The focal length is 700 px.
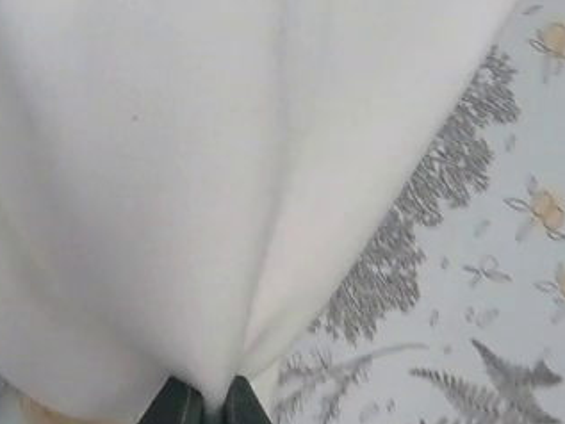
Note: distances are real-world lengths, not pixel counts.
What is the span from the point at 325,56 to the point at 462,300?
12.1cm

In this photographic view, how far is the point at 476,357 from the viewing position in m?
0.278

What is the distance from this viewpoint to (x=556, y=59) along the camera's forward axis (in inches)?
10.90

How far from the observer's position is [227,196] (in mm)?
169

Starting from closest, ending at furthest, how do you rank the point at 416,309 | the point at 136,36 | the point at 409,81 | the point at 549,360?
the point at 136,36 → the point at 409,81 → the point at 416,309 → the point at 549,360

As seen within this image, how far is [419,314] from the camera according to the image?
0.875 ft

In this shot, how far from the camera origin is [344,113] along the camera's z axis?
0.647 ft

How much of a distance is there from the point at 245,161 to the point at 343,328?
0.341ft

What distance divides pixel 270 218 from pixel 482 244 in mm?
126

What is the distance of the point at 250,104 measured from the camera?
18.0 cm

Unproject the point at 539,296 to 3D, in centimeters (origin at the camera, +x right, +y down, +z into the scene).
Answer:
(10.1, 3.4, 28.5)

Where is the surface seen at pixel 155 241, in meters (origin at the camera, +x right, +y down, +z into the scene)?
(-0.030, 0.007, 0.162)

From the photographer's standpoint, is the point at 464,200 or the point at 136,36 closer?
the point at 136,36

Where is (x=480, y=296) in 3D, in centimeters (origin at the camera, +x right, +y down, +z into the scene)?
(7.6, 3.3, 27.6)

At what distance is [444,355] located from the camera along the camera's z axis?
27.3 cm

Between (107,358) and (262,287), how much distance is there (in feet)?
0.141

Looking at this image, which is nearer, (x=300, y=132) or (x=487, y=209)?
(x=300, y=132)

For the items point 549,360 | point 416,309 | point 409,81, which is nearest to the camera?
point 409,81

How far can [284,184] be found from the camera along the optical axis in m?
0.181

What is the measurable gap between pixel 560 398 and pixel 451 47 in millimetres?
164

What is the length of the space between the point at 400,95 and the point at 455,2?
1.31 inches

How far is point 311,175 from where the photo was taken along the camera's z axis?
0.187 meters

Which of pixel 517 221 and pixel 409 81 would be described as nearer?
pixel 409 81
